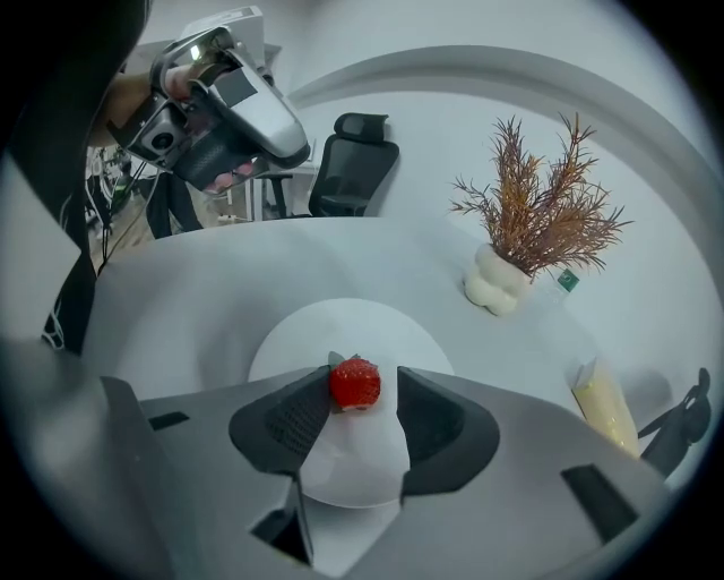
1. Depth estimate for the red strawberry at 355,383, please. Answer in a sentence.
The estimated depth of the red strawberry at 355,383 from the camera is 0.102 m.
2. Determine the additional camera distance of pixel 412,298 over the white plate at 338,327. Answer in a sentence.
The distance from the camera to pixel 412,298 exceeds that to the white plate at 338,327 by 0.069 m.
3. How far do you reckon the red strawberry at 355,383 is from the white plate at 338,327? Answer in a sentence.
The straight-line distance between the red strawberry at 355,383 and the white plate at 338,327 is 0.051 m.
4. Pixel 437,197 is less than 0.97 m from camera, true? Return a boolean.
True
